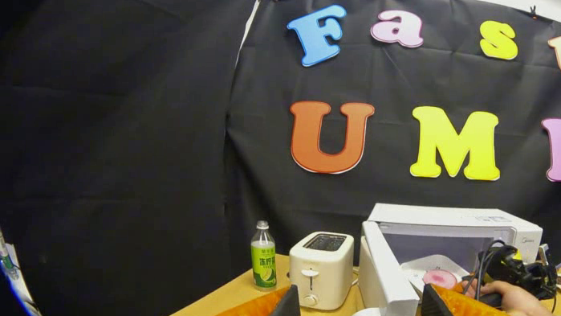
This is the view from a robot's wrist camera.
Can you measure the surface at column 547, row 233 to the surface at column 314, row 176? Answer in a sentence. From the surface at column 547, row 233 to the surface at column 314, row 176 it is 93.2 centimeters.
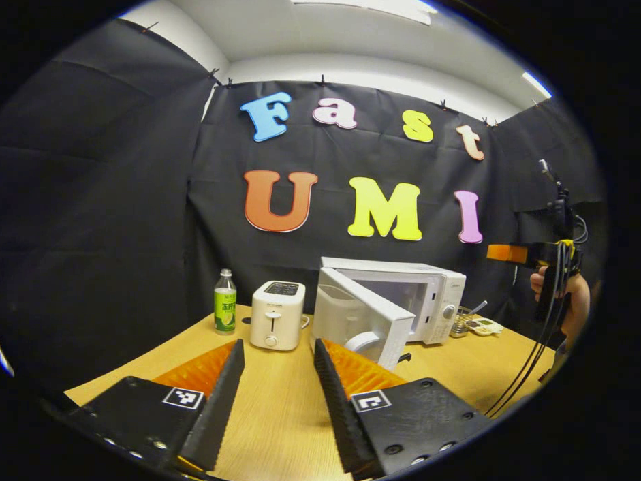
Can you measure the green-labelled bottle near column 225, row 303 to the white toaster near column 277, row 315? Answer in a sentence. From the green-labelled bottle near column 225, row 303 to the white toaster near column 277, row 315 it is 14.4 centimeters.
